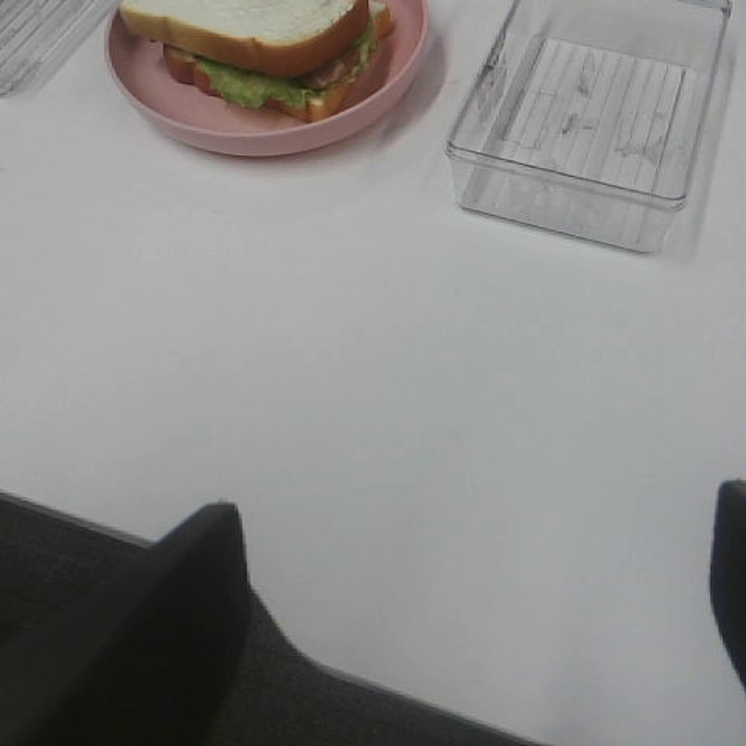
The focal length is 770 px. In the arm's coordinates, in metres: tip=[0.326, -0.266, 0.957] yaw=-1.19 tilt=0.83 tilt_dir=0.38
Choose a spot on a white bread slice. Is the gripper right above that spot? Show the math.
White bread slice: at (274, 38)
Going straight down, the gripper lands at: (451, 665)
Offset right in the image ≈ -0.105 m
Offset up in the image ≈ 0.335 m
Image right, in the arm's axes = (cos(yaw), sin(yaw)) = (cos(-1.19), sin(-1.19)) = (0.372, -0.928)
Image up, in the arm's axes = (-sin(yaw), cos(yaw)) = (0.928, 0.372)
Move = offset right × image right + offset up × image up = -0.105 × (0.372, -0.928) + 0.335 × (0.928, 0.372) = (0.272, 0.222) m
Target = tip + move = (0.326, -0.266) + (0.272, 0.222) = (0.598, -0.044) m
Length of the move = √(0.272² + 0.222²) = 0.351 m
Lined up (within 0.02 m)? 0.351 ≥ 0.02, so no
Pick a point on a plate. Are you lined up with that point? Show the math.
Plate: at (195, 117)
Going straight down, the gripper lands at: (451, 665)
Offset right in the image ≈ -0.162 m
Offset up in the image ≈ 0.320 m
Image right, in the arm's axes = (cos(yaw), sin(yaw)) = (cos(-1.19), sin(-1.19)) = (0.372, -0.928)
Image up, in the arm's axes = (-sin(yaw), cos(yaw)) = (0.928, 0.372)
Move = offset right × image right + offset up × image up = -0.162 × (0.372, -0.928) + 0.320 × (0.928, 0.372) = (0.237, 0.269) m
Target = tip + move = (0.326, -0.266) + (0.237, 0.269) = (0.563, 0.003) m
Length of the move = √(0.237² + 0.269²) = 0.359 m
Lined up (within 0.02 m)? 0.359 ≥ 0.02, so no
